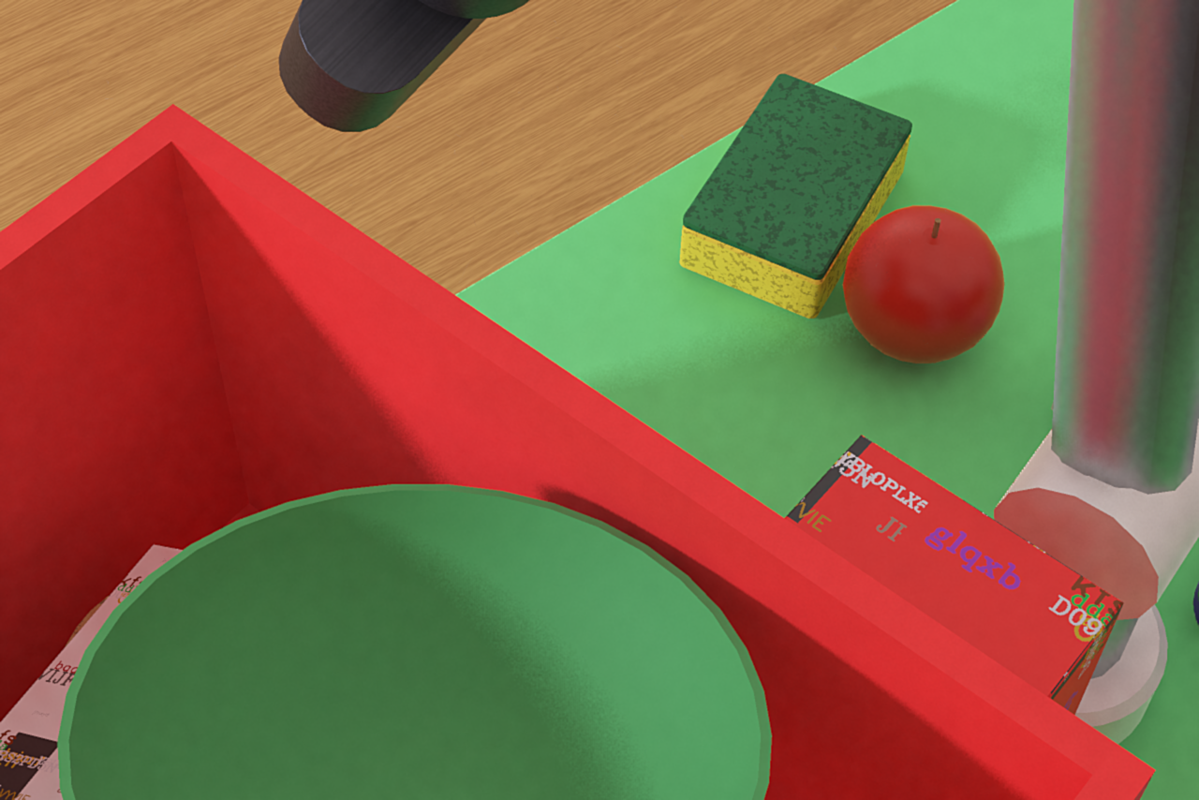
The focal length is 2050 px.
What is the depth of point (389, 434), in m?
0.713
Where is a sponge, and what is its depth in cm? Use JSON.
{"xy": [794, 195], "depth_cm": 92.0}
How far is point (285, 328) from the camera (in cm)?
71.5
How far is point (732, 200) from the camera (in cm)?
91.8
